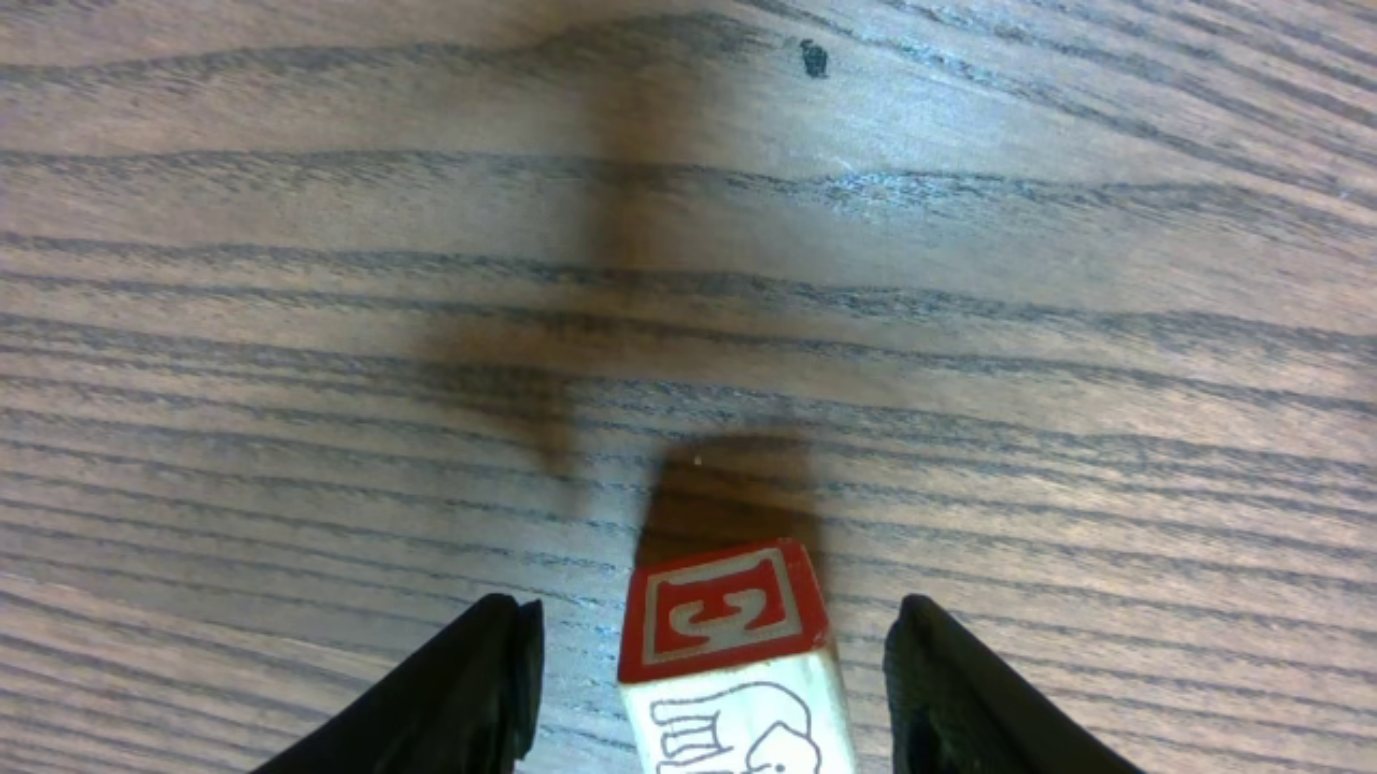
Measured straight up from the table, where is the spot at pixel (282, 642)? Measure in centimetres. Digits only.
0.0
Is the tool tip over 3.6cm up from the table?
No
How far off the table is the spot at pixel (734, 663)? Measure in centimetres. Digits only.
3.0
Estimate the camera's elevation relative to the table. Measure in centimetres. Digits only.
10.7
